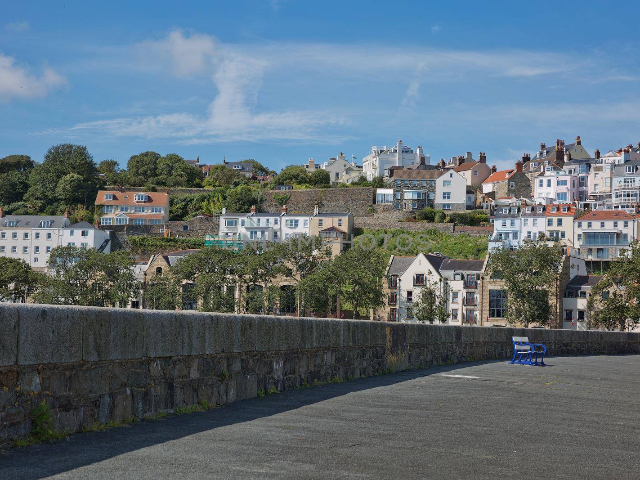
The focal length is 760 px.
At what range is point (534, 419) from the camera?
9718mm

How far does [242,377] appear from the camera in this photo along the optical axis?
951 centimetres

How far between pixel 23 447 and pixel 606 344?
109 ft

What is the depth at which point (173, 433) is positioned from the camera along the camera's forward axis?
22.5ft

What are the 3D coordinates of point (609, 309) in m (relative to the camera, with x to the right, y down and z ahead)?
(27.36, 6.56, 72.14)

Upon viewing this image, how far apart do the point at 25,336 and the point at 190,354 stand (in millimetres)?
2514

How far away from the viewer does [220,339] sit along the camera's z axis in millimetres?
8812

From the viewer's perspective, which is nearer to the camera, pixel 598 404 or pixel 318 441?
pixel 318 441

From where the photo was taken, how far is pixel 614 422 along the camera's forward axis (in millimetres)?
10062

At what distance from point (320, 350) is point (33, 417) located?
6.49 meters

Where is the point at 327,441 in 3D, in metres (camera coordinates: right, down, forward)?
(0.07, 1.85, 7.02)

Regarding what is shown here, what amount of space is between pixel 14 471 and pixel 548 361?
21803 millimetres

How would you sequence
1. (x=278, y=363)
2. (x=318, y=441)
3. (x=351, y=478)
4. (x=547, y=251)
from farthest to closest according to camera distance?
(x=547, y=251), (x=278, y=363), (x=318, y=441), (x=351, y=478)

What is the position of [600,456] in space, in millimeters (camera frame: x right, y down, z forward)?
(2643, 2042, 7183)

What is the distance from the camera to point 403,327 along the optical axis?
16833 mm

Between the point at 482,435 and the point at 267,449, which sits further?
the point at 482,435

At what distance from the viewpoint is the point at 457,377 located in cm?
1556

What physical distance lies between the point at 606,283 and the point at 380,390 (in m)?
68.0

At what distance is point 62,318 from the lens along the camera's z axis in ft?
20.4

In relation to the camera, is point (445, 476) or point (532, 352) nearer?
point (445, 476)

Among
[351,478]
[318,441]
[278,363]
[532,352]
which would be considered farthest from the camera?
[532,352]

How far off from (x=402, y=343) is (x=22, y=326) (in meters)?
11.8

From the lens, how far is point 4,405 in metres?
5.70
